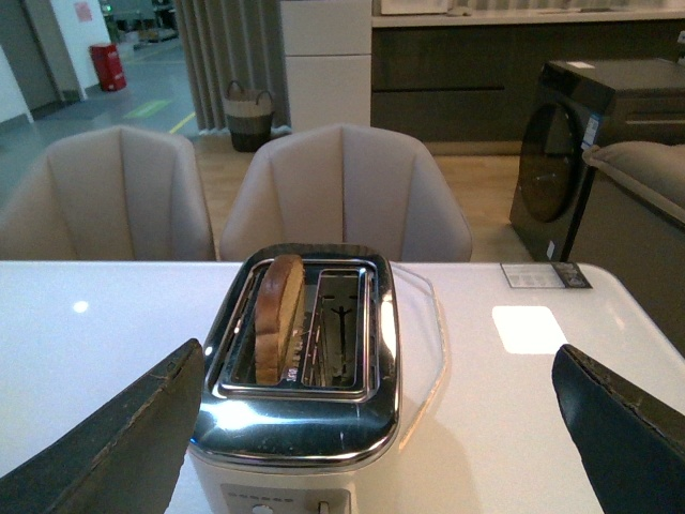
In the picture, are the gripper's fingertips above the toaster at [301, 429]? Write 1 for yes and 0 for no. 1
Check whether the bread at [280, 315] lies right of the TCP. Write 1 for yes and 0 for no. 0
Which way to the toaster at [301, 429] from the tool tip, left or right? left
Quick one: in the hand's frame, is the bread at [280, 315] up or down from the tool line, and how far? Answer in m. down: 0.121
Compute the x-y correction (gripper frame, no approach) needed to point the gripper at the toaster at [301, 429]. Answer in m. left: 0.034; down: 0.154
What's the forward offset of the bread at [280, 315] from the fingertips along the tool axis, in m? 0.175
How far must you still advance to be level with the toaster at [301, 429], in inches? 4.0
